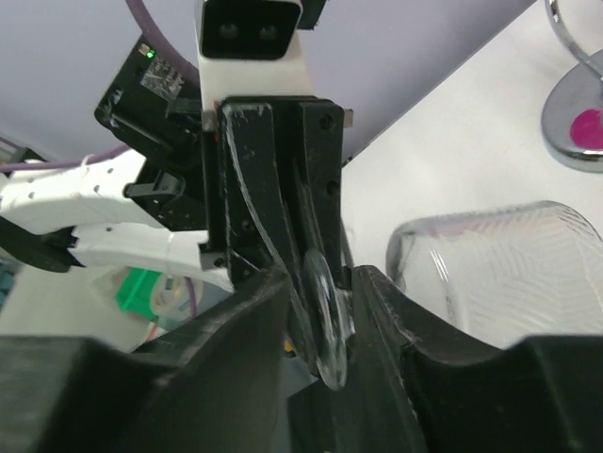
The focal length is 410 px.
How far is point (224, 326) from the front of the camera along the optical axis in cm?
8.7

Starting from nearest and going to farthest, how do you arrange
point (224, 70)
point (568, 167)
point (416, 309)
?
point (416, 309)
point (224, 70)
point (568, 167)

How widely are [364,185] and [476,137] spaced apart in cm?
18.4

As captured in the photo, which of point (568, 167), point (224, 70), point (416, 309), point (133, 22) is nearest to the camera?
point (416, 309)

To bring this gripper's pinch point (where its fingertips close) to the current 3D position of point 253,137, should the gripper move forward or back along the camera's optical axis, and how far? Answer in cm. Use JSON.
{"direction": "forward", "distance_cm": 3.9}

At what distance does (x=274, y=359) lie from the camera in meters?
0.129

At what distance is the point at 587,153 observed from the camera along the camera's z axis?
364 mm

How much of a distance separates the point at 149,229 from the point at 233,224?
296 millimetres

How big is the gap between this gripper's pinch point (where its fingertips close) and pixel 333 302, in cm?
3.1

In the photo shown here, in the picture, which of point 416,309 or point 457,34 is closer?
point 416,309

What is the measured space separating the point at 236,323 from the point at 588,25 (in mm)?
567

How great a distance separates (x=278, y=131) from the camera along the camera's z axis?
19.9cm

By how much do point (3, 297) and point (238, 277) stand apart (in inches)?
95.36

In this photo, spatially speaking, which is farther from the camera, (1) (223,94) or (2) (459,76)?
(2) (459,76)

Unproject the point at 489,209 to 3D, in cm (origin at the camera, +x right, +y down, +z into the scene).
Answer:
(20.8, -1.8, 43.6)

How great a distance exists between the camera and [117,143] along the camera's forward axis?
2.210 feet

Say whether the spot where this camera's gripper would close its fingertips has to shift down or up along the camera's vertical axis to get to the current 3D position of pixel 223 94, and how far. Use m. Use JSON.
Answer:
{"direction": "up", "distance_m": 0.081}

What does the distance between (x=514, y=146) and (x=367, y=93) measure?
0.287 meters

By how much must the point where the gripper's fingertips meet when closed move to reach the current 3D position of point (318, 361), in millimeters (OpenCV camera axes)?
(1, 39, 21)

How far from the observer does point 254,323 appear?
0.097 meters

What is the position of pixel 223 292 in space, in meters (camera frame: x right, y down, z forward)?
(-0.142, 0.121, 0.763)

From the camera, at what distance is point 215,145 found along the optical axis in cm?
20.5

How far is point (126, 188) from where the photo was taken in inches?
13.59

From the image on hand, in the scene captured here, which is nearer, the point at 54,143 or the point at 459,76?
the point at 459,76

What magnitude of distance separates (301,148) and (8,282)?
2530 millimetres

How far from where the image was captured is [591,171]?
370mm

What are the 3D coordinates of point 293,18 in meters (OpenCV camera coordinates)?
(-0.003, -0.094, 0.183)
